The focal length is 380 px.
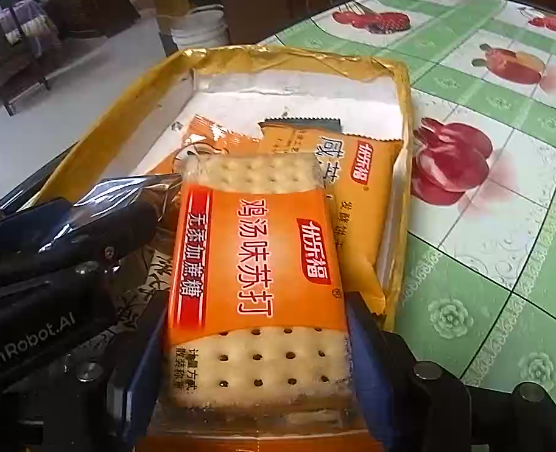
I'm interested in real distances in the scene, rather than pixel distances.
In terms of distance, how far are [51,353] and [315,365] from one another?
0.073 meters

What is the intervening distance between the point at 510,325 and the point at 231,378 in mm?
132

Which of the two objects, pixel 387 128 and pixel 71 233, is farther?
pixel 387 128

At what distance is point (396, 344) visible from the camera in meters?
0.092

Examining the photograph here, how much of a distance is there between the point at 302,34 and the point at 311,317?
34.5 cm

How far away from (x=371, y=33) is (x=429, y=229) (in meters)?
0.275

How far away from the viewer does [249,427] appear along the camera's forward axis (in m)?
0.092

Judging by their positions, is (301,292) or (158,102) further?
(158,102)

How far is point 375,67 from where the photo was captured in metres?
0.249

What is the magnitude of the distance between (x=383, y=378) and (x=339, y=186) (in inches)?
3.76

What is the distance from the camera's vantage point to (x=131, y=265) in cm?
14.3

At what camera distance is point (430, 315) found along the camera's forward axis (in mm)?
160

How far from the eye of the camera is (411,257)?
0.181 metres

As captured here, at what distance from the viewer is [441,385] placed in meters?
0.073

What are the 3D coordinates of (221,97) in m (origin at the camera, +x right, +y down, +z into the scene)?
(-0.047, -0.107, 0.299)

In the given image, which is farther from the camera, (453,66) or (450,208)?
(453,66)

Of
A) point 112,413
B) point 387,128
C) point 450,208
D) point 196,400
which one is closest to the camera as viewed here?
point 112,413

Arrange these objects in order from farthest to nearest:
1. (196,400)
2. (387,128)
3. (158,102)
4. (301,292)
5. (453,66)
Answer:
1. (453,66)
2. (158,102)
3. (387,128)
4. (301,292)
5. (196,400)

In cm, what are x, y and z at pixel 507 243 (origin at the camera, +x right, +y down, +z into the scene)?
(12.4, 1.1, 17.5)

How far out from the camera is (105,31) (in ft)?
9.836

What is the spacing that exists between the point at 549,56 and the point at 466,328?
0.348m

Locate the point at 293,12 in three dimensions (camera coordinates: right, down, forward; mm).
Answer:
(74, -839, 1310)

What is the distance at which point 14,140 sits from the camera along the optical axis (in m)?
1.955
